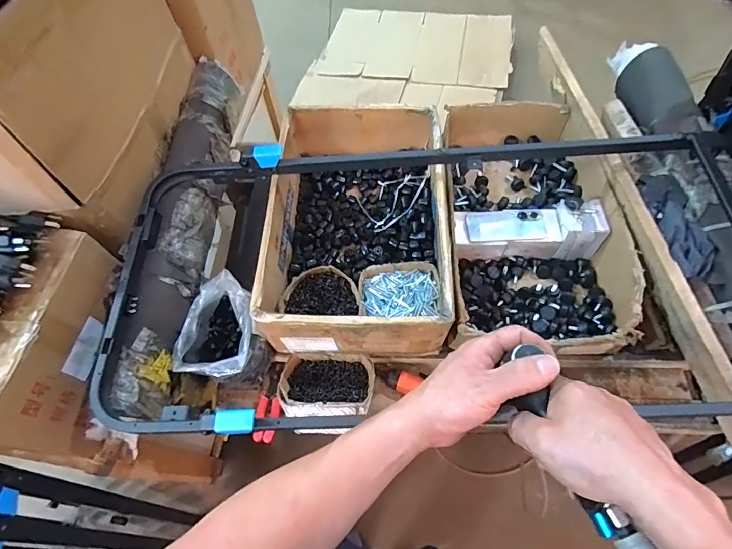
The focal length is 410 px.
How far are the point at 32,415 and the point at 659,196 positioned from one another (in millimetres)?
1144

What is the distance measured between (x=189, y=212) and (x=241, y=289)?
184mm

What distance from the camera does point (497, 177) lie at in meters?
1.025

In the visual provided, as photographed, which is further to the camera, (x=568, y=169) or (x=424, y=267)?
(x=568, y=169)

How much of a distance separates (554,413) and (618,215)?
0.623 metres

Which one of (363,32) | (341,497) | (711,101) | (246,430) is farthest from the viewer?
(363,32)

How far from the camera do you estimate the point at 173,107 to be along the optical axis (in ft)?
2.979

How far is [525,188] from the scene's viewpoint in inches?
39.57

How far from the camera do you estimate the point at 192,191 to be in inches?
32.27

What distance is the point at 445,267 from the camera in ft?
2.351

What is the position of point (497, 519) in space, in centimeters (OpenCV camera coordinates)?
(38.3, 71.1, 119.1)

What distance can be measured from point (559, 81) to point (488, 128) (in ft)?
0.609

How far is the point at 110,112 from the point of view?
72.4 centimetres

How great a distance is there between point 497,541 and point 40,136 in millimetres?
1417

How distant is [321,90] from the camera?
208.3cm

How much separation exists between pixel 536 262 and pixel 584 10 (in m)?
2.153

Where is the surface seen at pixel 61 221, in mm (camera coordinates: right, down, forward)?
(-523, -91, 704)

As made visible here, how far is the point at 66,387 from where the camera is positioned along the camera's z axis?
0.694 meters

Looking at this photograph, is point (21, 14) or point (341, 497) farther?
point (21, 14)

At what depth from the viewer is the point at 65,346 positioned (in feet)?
2.238

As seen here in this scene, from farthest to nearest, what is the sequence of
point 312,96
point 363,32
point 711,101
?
point 363,32 → point 312,96 → point 711,101

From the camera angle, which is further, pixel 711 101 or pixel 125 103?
pixel 711 101

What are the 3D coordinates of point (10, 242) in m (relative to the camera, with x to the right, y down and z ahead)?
(-0.543, -0.049, 0.625)
